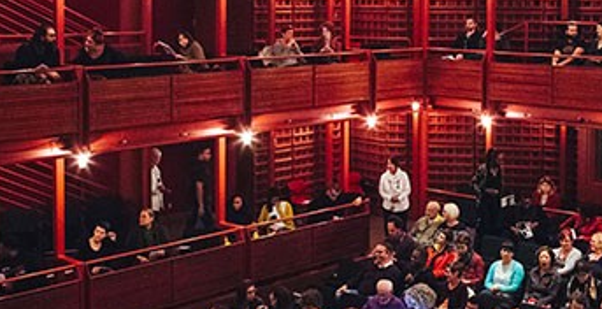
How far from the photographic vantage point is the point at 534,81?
65.2 ft

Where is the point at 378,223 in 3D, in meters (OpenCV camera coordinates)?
(1.58, 1.41, 23.15)

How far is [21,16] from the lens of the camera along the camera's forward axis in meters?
20.1

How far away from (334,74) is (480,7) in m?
4.99

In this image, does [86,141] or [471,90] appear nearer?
[86,141]

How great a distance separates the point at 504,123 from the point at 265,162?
4.92 meters

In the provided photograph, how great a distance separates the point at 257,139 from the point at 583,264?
9.41 meters

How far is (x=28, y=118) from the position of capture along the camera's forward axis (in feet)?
53.0

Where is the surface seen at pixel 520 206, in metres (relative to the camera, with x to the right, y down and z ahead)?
(3.66, 0.87, 18.73)

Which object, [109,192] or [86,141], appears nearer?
[86,141]

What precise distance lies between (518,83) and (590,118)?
1615 millimetres

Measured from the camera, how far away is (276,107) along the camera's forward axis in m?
19.3

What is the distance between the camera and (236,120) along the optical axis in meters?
18.8

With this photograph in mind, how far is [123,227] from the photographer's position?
65.5 feet

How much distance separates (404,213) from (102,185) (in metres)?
5.57

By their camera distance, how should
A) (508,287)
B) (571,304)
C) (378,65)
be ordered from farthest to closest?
(378,65) > (508,287) > (571,304)

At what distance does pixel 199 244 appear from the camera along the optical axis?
58.4ft

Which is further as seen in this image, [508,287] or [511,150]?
[511,150]

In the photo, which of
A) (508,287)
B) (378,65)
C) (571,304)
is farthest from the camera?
(378,65)

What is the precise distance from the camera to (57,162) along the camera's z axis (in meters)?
17.3

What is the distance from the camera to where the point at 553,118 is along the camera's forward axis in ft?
64.8

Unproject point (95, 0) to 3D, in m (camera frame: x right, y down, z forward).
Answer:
(-3.76, -2.84, 21.53)

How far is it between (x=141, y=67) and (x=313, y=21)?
6.89 meters
